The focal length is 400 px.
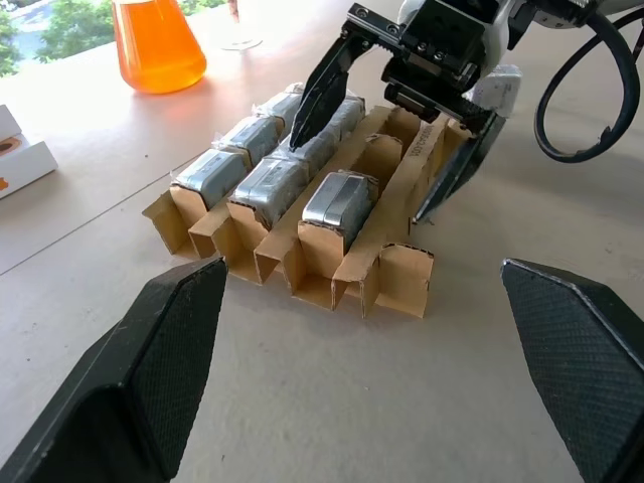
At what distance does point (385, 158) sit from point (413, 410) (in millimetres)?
157

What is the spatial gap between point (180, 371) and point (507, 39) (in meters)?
0.232

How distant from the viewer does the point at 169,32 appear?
41.8 cm

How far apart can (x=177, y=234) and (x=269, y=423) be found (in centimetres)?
13.8

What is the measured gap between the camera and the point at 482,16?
195mm

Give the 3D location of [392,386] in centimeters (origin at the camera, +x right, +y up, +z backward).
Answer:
(3.2, -6.5, -17.9)

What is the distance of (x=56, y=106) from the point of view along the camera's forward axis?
446 mm

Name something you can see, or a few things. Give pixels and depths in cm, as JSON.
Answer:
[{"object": "cameras", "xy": [337, 200], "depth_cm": 20.6}, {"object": "cardboard divider tray", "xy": [387, 264], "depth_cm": 19.4}]

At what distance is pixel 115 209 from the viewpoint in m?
0.295

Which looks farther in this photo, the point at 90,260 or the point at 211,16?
the point at 211,16

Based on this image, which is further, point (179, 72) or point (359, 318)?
point (179, 72)

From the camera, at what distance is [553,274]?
79mm

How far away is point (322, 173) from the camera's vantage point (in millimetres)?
249

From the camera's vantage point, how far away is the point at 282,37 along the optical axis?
22.16 inches

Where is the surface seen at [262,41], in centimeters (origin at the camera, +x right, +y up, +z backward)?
(-8.6, 28.7, -55.6)

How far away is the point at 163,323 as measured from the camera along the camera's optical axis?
6.7 centimetres

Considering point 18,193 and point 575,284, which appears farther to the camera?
point 18,193

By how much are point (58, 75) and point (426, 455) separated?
0.618 m
